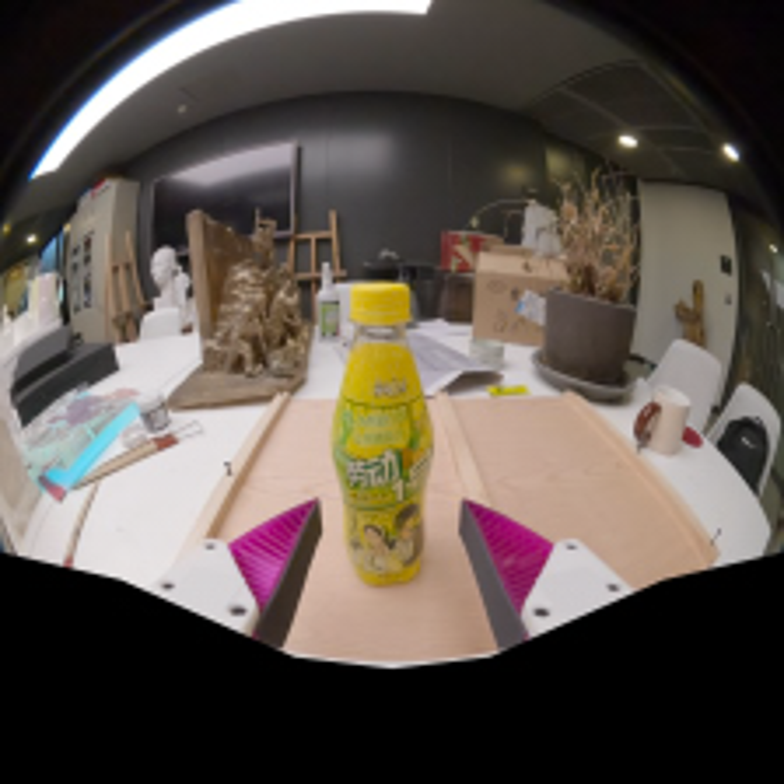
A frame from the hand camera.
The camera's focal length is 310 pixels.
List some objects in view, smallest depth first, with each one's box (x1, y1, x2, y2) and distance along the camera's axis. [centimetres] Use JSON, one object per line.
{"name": "yellow bottle", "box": [332, 284, 434, 584], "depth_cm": 15.8}
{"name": "wooden tray", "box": [189, 392, 714, 665], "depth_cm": 35.4}
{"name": "small glass jar", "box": [136, 392, 172, 434], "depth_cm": 40.2}
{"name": "brown wooden sculpture", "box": [168, 210, 312, 410], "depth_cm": 54.1}
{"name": "clear spray bottle", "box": [315, 262, 340, 340], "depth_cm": 81.4}
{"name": "cardboard box", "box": [472, 245, 567, 346], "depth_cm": 81.9}
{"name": "white chair", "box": [140, 308, 182, 340], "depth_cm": 143.9}
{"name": "white bust statue", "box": [150, 245, 189, 326], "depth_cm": 186.3}
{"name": "wooden easel", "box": [287, 210, 346, 315], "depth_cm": 229.6}

